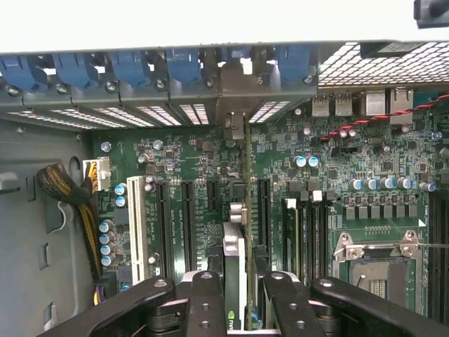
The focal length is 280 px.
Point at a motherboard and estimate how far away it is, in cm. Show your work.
Location: (340, 205)
Edge pixels: (99, 207), (429, 210)
Apparent size = √((429 - 99)² + (210 - 207)²) = 330 px
Physical size ≈ 27.5 cm
Depth = focal length × physical size / apparent size = 280 × 27.5 / 330 = 23.3 cm
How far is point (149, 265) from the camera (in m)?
0.225
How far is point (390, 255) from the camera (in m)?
0.229
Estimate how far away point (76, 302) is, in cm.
20.1
